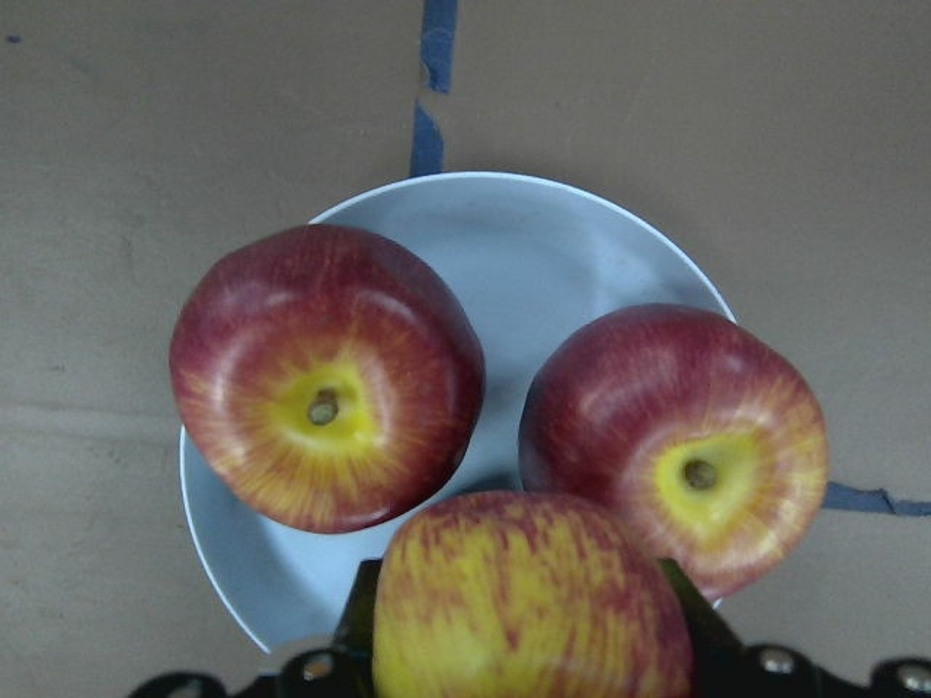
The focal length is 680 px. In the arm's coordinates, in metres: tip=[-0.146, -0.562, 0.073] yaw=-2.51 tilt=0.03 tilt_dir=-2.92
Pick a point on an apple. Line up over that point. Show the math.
Apple: pixel (328, 362)
Spot straight below the gripper: (498, 493)
Offset right in the image ≈ -0.042 m
Offset up in the image ≈ 0.057 m
Image right, in the arm's axes = (cos(yaw), sin(yaw)) = (cos(-2.51), sin(-2.51)) = (-0.807, -0.590)
Image up, in the arm's axes = (-sin(yaw), cos(yaw)) = (0.590, -0.807)
Move = offset right × image right + offset up × image up = -0.042 × (-0.807, -0.590) + 0.057 × (0.590, -0.807) = (0.068, -0.021) m
Goal = tip + move = (-0.146, -0.562) + (0.068, -0.021) = (-0.078, -0.583) m
Length of the move = √(0.068² + (-0.021)²) = 0.071 m
Already lined up (within 0.02 m)? 0.071 ≥ 0.02, so no
